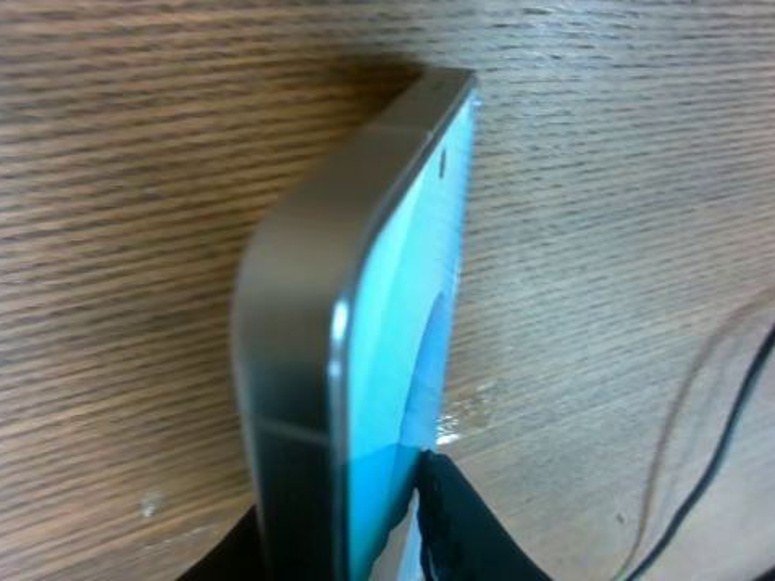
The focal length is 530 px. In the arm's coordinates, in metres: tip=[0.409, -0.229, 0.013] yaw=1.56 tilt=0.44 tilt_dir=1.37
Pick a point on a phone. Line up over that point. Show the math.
Phone: pixel (351, 265)
Going straight down, the gripper lands at: (326, 386)
Offset right in the image ≈ -0.011 m (as if seen from straight overhead; perspective puts the point's pixel right of the landing spot)
Offset up in the image ≈ 0.054 m
Image right, in the arm's axes = (cos(yaw), sin(yaw)) = (cos(1.56), sin(1.56)) = (0.011, 1.000)
Image up, in the arm's axes = (-sin(yaw), cos(yaw)) = (-1.000, 0.011)
Move = offset right * image right + offset up * image up = -0.011 * (0.011, 1.000) + 0.054 * (-1.000, 0.011) = (-0.054, -0.010) m
New position = tip + move = (0.409, -0.229) + (-0.054, -0.010) = (0.355, -0.239) m
Length of the move = sqrt((-0.054)^2 + (-0.010)^2) = 0.055 m
Already lined up (within 0.02 m)? 0.055 >= 0.02, so no
